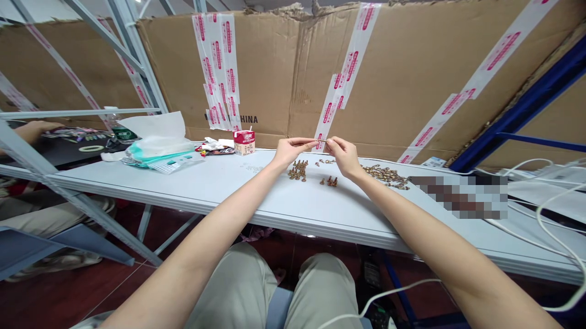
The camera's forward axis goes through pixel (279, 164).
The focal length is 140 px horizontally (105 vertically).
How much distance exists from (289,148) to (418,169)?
48.1 centimetres

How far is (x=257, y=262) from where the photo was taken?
447 millimetres

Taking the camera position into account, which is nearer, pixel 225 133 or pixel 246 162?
pixel 246 162

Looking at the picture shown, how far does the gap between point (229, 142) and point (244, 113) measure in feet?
0.52

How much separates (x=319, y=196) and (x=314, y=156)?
25.5cm

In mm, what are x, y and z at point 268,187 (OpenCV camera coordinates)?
(-20, 58, 271)

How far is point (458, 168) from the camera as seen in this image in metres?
0.49

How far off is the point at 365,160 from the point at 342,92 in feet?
0.99

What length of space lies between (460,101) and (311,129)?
1.355 ft

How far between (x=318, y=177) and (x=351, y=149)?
13.9cm

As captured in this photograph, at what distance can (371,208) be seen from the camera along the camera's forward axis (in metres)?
0.28

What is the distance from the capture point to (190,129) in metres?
0.63

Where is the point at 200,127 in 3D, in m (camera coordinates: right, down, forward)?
(-0.336, -0.204, 0.609)

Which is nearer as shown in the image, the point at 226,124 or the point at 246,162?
the point at 246,162

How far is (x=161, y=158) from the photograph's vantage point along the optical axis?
374 millimetres

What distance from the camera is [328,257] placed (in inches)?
18.36

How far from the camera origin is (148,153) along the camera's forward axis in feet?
1.18

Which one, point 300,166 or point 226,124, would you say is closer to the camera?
point 300,166

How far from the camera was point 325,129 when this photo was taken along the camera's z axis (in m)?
0.51

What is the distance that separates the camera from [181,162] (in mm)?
383

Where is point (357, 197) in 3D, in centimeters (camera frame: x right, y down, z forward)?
(17.1, 9.5, 31.2)
